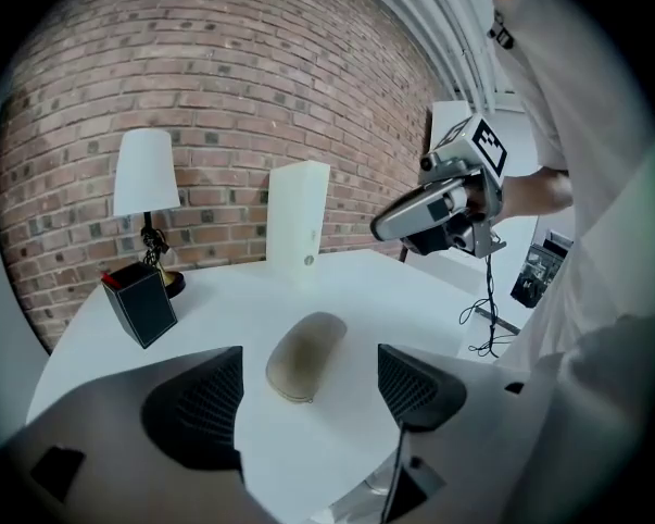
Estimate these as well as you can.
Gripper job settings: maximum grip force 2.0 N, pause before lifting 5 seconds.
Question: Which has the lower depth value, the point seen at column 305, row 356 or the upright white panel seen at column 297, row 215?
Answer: the point seen at column 305, row 356

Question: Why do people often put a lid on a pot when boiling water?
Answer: A lid traps heat, so the water boils faster.

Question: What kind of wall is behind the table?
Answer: The wall behind the table is made of reddish-brown bricks.

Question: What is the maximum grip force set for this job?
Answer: 2.0 N

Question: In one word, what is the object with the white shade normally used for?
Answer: Lighting

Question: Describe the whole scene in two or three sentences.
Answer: A white table stands near a brick wall, holding a lamp, a dark box with something red in it, an upright white object and a rounded beige-grey object. On the right, a person in light clothing holds a gripper device with a black-and-white marker on it. Dark gripper jaws reach in from the bottom of the view.

